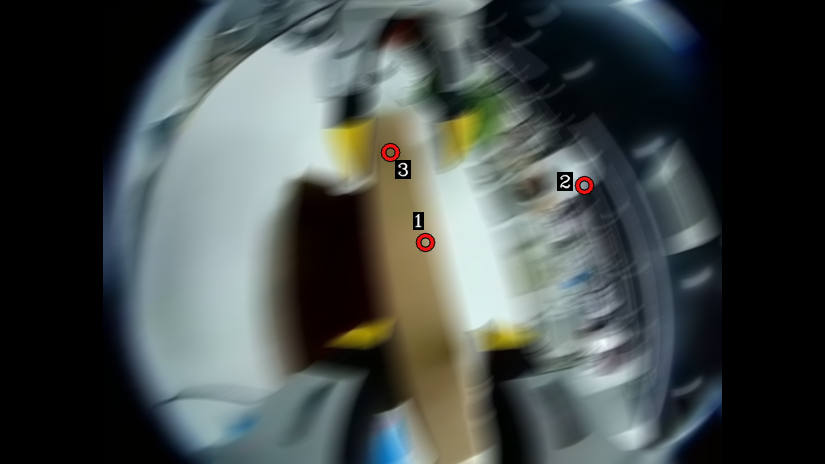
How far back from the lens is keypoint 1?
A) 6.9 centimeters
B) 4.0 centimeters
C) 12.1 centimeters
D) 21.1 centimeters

C) 12.1 centimeters

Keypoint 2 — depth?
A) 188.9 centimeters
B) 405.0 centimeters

B) 405.0 centimeters

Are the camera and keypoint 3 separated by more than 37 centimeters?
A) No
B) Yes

A) No

